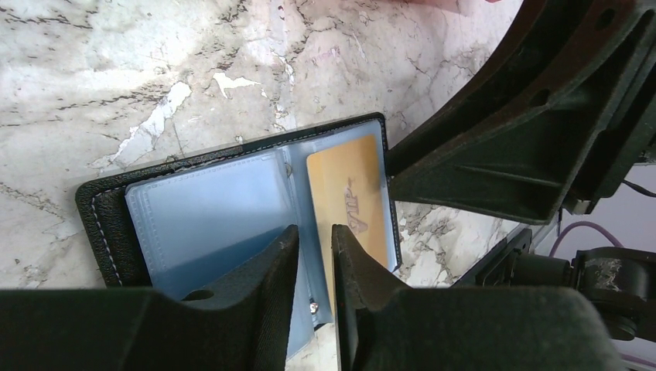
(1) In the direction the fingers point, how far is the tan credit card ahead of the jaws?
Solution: 3.6 cm
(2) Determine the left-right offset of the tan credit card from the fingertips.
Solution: right 1.4 cm
